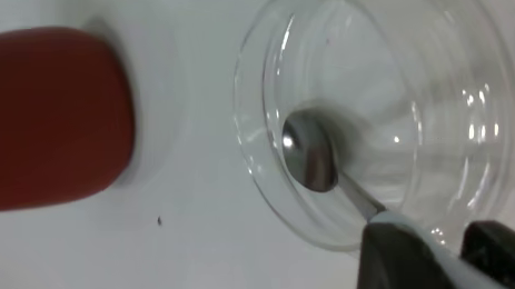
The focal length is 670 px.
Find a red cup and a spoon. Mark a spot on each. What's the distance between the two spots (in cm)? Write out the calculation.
Red cup: at (26, 110), depth ≈ 30.5 cm
Spoon: at (308, 149), depth ≈ 21.1 cm
Gap in the image plane ≈ 10.8 cm
Depth gap = 30.5 − 21.1 = 9.4 cm
Total distance = √(gap in the image plane² + depth gap²) = √(10.8² + 9.4²) = 14.3 cm
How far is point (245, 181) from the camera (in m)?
0.263
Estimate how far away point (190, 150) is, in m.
0.296
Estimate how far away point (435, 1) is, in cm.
17.6
